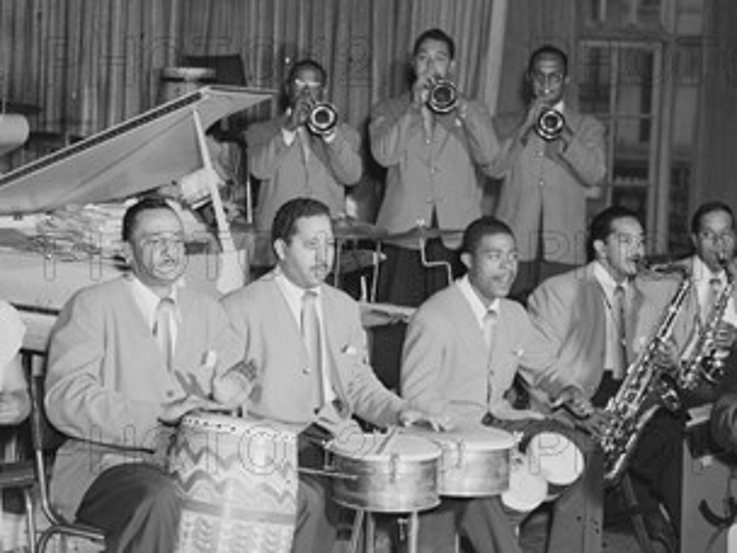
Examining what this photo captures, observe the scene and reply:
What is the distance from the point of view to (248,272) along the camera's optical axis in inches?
361

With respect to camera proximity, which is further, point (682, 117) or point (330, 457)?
point (682, 117)

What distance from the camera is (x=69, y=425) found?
20.4ft

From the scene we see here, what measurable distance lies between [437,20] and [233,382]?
20.5 feet

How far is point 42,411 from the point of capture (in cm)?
679

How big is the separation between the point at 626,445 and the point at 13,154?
13.2 ft

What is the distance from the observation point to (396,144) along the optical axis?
9957 mm

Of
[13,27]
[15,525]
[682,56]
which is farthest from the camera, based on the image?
[682,56]

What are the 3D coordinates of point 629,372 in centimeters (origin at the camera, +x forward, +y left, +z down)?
(783, -92, 34)

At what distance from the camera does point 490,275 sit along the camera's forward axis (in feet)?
23.8

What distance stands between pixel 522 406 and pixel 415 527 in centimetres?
157

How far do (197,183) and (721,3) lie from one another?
6.42 m

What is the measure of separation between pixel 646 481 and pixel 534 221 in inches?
86.8

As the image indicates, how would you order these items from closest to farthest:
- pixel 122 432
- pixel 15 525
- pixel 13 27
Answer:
pixel 122 432, pixel 15 525, pixel 13 27

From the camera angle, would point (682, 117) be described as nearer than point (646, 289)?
No

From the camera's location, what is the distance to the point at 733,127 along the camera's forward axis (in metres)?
14.8

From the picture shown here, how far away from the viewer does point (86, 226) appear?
8098 millimetres

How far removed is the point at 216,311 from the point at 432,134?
360 centimetres

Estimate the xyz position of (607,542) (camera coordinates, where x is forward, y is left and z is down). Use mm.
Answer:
(8495, -907, 1008)

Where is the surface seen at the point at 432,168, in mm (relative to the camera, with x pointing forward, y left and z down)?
(10007, -291, -489)

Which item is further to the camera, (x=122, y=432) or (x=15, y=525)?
(x=15, y=525)

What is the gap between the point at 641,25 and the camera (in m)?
14.1

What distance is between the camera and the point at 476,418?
284 inches
